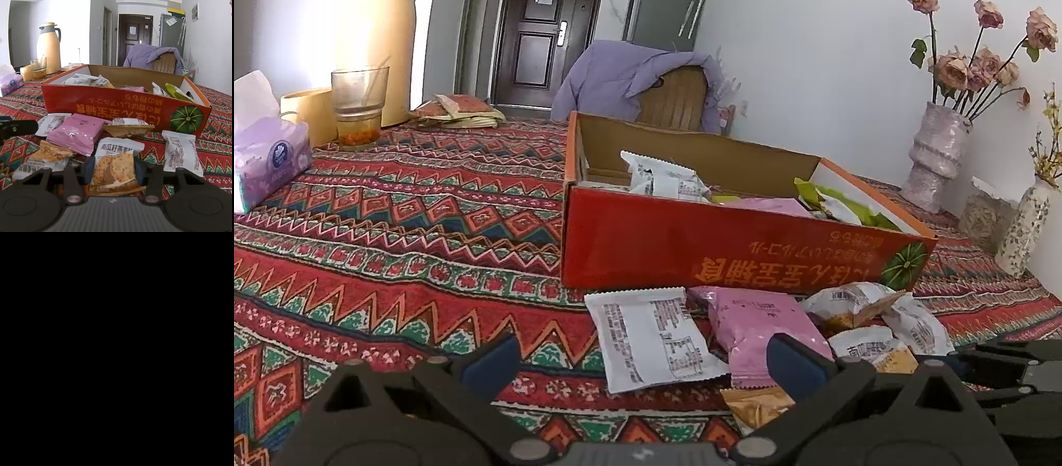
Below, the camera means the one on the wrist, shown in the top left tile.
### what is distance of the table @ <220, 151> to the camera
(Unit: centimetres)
18.5

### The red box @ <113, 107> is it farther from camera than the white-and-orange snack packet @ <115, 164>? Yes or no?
yes

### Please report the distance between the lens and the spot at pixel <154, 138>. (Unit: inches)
8.4

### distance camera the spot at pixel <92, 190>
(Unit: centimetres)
10.7

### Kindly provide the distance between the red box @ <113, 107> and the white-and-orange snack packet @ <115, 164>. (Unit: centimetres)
11.7

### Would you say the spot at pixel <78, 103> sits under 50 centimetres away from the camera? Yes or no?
yes

